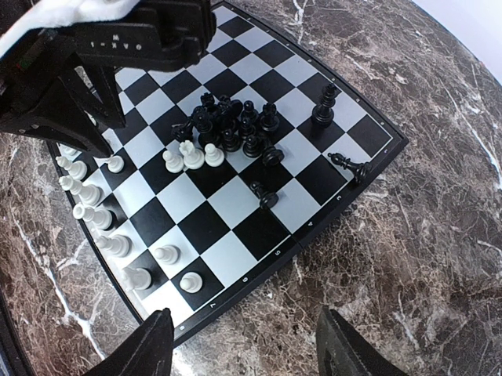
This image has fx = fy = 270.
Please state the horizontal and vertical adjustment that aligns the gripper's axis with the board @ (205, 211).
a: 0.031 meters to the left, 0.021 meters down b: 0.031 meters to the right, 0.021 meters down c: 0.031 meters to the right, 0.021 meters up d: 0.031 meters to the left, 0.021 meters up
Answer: a
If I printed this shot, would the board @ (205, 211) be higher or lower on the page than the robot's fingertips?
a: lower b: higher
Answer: b
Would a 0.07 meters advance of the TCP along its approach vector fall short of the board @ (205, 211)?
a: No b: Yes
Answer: b
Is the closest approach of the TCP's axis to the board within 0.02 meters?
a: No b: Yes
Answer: a
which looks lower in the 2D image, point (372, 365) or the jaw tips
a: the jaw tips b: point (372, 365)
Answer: b
